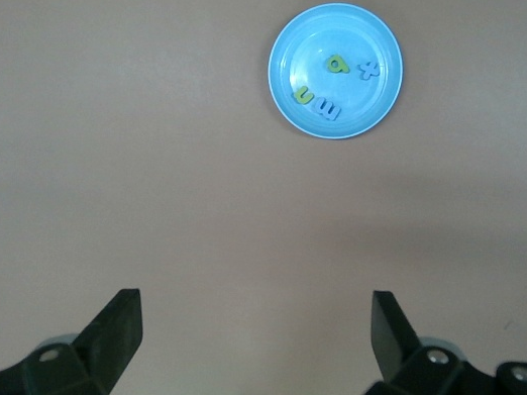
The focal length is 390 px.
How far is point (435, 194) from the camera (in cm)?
62.0
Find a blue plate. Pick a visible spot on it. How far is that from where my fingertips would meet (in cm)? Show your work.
Where the fingertips would meet: at (256, 313), depth: about 16.4 cm
Blue plate: at (334, 62), depth: about 60.0 cm
Ahead = object depth - fingertip depth = 60.0 - 16.4 = 43.6 cm
Right of the fingertips: about 9.3 cm
Down from the fingertips: about -22.0 cm
Straight-line distance = sqrt(ahead^2 + right^2 + down^2) = sqrt(43.6^2 + 9.3^2 + (-22.0)^2) = 49.7 cm
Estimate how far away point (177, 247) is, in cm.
66.0
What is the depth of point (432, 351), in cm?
10.6
